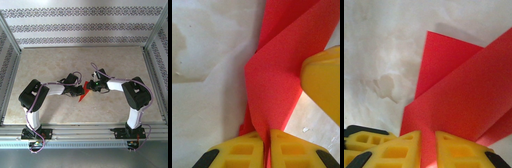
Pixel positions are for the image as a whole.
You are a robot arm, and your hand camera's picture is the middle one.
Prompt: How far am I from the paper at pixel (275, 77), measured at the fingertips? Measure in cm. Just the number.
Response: 4.1

